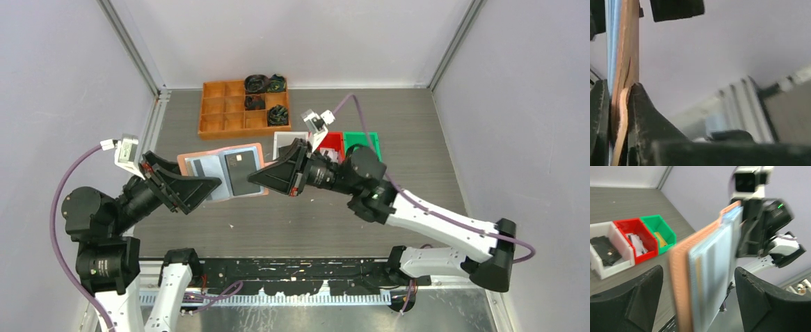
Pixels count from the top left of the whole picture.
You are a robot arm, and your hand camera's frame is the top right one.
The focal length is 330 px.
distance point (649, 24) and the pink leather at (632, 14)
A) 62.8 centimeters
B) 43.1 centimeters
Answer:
A)
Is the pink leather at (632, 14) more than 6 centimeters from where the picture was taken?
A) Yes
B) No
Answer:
A)
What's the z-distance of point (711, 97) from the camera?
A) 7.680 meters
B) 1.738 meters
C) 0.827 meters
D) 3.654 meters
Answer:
C)
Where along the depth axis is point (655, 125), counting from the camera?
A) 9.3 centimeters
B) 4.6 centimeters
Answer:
A)
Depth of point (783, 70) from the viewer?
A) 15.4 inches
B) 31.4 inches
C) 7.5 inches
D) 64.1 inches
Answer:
B)
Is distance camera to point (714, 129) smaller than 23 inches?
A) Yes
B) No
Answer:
B)
